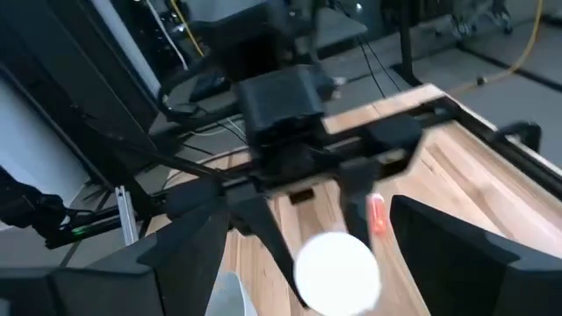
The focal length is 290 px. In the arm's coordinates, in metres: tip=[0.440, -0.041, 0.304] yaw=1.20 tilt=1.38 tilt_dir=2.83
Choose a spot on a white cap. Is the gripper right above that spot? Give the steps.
White cap: pixel (336, 267)
Spot straight below the gripper: (348, 302)
Offset right in the image: about -0.002 m
Offset up in the image: about 0.016 m
Image right, in the arm's axes = (cos(yaw), sin(yaw)) = (cos(1.20), sin(1.20)) = (0.362, 0.932)
Image up, in the arm's axes = (-sin(yaw), cos(yaw)) = (-0.932, 0.362)
Move = offset right * image right + offset up * image up = -0.002 * (0.362, 0.932) + 0.016 * (-0.932, 0.362) = (-0.016, 0.004) m
Goal = tip + move = (0.440, -0.041) + (-0.016, 0.004) = (0.424, -0.037) m
Distance to move = sqrt((-0.016)^2 + 0.004^2) = 0.016 m
Lined up (within 0.02 m)? 0.016 < 0.02, so yes
